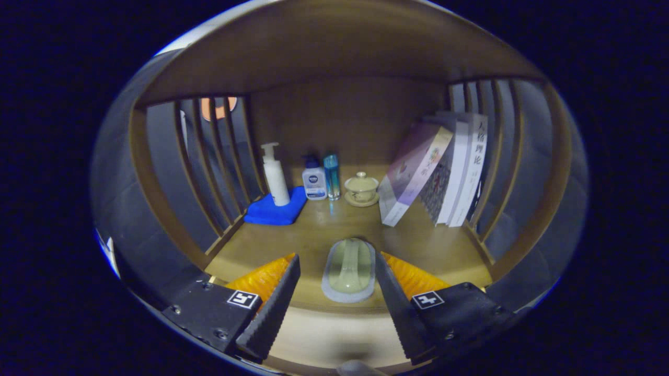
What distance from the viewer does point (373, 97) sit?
343mm

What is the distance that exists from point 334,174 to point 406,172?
18.6cm

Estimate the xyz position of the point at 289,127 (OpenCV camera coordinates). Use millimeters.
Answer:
(-131, -206, 406)

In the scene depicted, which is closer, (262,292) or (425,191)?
(262,292)

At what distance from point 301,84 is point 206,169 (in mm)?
321

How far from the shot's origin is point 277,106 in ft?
1.226

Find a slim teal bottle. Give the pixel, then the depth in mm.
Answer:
[331,175], 430 mm

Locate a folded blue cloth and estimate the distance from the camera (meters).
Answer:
(274,212), 0.389 meters

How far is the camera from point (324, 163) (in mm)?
410

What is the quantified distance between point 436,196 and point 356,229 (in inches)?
7.49

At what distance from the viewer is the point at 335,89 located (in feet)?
1.116

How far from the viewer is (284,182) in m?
0.427

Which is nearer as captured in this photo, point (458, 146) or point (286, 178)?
point (458, 146)

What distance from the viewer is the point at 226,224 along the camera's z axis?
33.1cm

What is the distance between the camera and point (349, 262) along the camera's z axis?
0.210 m

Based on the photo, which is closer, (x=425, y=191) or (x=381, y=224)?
(x=381, y=224)

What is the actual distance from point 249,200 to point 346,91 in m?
0.408

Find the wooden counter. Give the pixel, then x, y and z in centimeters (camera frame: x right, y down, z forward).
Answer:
[444, 250], at (19.6, 11.9, 26.0)

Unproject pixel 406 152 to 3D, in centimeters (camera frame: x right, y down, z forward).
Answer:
(14.9, -11.0, 35.2)

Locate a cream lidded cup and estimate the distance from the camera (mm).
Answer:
(360, 188), 395 mm

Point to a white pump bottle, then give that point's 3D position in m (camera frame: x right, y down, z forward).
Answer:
(275,175), at (-0.158, -0.055, 0.401)

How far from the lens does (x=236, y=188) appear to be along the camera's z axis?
390 mm
